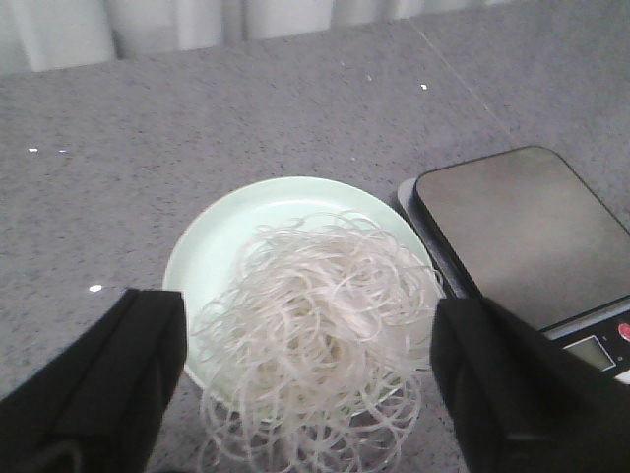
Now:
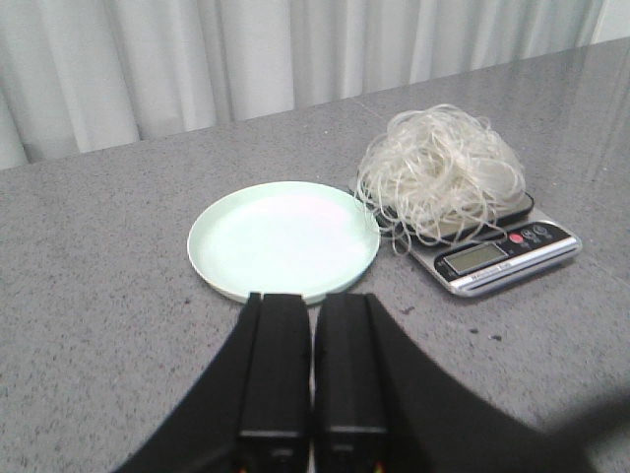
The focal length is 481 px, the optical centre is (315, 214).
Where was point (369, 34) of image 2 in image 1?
out of view
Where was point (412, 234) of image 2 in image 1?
hidden
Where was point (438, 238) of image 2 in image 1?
hidden
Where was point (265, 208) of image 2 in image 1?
[279, 217]
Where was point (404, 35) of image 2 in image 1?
out of view
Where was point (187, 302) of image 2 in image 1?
hidden
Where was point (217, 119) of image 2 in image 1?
[223, 35]
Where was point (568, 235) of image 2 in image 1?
out of view
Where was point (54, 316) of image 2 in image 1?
out of view
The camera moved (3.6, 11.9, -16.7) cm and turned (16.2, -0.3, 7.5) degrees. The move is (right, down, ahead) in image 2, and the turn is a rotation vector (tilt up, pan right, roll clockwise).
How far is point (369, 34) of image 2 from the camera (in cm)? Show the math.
In image 1: out of view, so can't triangulate
Depth by eye ≈ 80.1 cm
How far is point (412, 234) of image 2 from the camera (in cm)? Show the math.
In image 1: hidden, so can't triangulate
Depth by eye ≈ 45.5 cm
